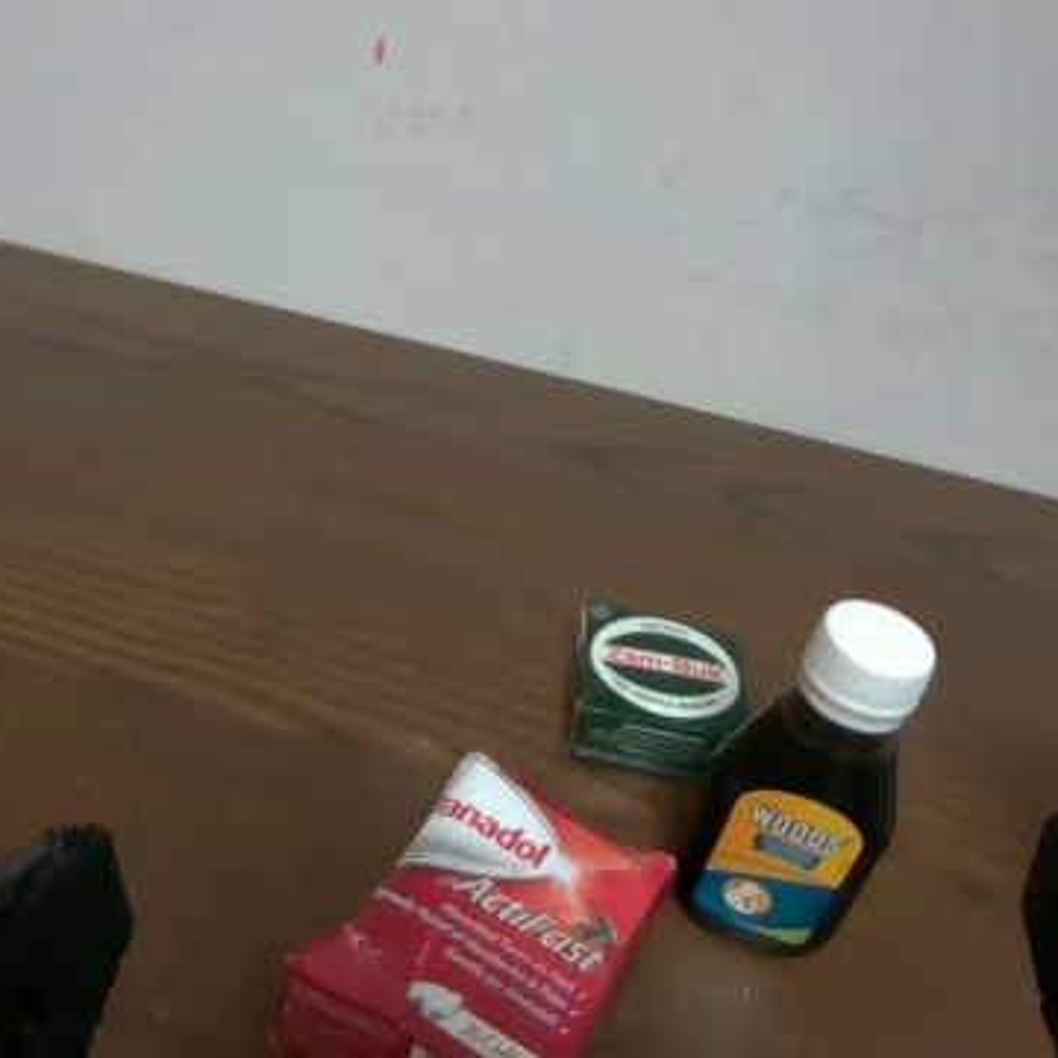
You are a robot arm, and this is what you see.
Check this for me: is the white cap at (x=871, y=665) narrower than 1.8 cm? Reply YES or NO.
NO
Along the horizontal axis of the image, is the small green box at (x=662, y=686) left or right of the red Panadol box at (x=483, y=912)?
right
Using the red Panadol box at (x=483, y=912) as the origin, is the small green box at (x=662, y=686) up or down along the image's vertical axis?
up
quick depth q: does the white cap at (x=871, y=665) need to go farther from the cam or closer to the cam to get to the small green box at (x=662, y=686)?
farther
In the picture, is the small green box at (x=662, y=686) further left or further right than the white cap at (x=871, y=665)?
left
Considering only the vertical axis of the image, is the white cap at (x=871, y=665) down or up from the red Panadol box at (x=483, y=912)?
up
